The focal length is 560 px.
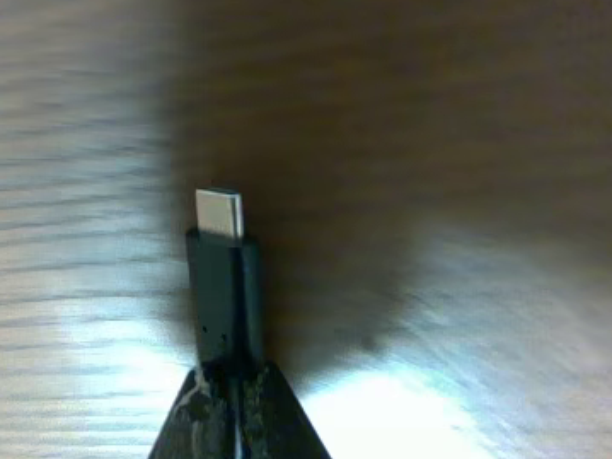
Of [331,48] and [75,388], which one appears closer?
[331,48]

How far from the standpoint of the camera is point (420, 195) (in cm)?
8.2

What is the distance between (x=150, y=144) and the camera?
81 mm

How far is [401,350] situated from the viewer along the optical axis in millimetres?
92

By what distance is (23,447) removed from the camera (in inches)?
4.24

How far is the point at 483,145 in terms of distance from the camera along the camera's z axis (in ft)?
0.26

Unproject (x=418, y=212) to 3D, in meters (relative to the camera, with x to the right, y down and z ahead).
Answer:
(0.016, -0.003, 0.083)

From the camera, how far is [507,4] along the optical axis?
0.07 meters

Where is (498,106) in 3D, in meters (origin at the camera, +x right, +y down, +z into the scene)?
(0.025, -0.016, 0.076)

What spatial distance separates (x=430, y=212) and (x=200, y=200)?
34mm

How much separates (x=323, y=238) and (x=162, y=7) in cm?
4.0

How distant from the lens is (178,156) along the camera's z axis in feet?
0.27

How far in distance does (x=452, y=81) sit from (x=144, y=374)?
0.07 metres

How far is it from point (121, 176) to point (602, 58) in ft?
0.22

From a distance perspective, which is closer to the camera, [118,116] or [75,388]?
[118,116]

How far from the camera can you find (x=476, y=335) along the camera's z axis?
0.295 feet

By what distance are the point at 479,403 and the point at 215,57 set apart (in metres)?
0.07

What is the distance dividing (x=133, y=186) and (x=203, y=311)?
0.075 ft

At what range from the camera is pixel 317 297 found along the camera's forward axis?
0.09 m

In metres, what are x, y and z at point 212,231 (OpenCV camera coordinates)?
(-0.014, 0.000, 0.084)
